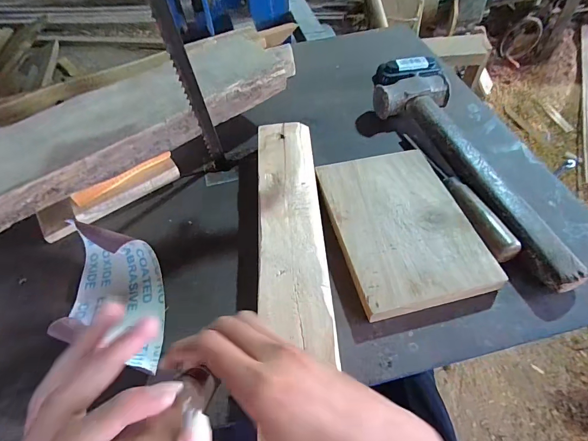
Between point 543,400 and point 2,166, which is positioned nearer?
point 2,166

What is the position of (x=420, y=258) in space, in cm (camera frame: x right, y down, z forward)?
(13.3, 4.0, 36.8)

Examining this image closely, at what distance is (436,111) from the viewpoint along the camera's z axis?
0.491 meters

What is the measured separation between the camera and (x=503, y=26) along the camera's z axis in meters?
1.740

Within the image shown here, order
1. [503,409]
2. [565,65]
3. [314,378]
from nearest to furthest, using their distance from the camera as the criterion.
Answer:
[314,378] → [503,409] → [565,65]

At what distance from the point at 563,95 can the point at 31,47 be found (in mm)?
2643

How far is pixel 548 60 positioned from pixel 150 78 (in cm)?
210.0

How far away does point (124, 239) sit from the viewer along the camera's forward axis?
0.376 meters

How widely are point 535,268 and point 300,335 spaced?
249 mm

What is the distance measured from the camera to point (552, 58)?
180.1 centimetres

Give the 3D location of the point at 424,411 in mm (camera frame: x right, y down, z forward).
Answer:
(194, 285, 521)

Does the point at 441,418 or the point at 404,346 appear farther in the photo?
the point at 441,418

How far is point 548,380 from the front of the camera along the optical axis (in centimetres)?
99.7

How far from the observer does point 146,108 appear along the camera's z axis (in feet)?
1.439

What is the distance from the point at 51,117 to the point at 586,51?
8.095 ft

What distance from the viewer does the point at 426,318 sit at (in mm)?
349

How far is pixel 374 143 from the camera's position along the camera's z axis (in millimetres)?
511

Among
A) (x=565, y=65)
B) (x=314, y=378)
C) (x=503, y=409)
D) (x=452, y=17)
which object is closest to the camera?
(x=314, y=378)

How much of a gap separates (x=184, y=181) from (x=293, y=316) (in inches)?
10.41

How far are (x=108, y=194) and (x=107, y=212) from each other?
0.024 m

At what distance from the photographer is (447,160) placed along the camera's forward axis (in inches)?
18.24

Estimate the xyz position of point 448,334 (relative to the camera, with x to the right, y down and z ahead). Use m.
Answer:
(0.151, 0.111, 0.340)
